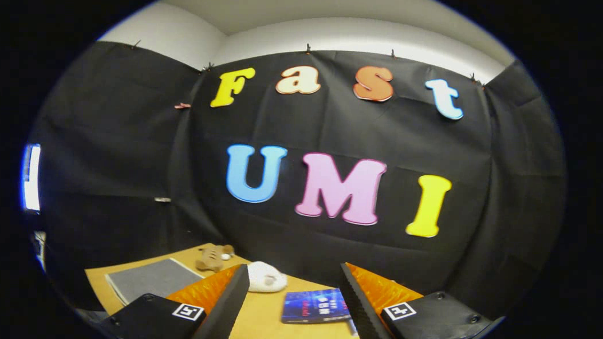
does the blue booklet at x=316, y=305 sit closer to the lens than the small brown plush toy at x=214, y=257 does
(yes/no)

yes

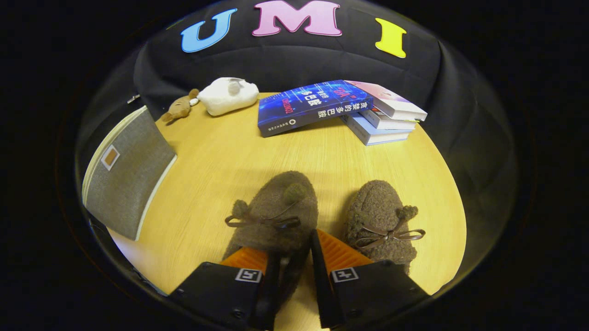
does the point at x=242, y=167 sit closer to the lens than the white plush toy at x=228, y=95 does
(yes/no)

yes

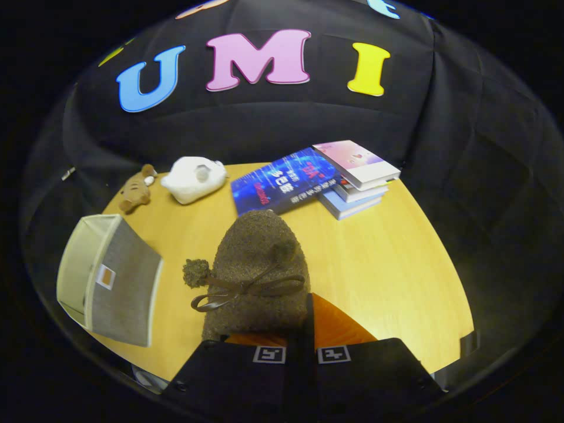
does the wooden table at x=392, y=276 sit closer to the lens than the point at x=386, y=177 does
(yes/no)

yes

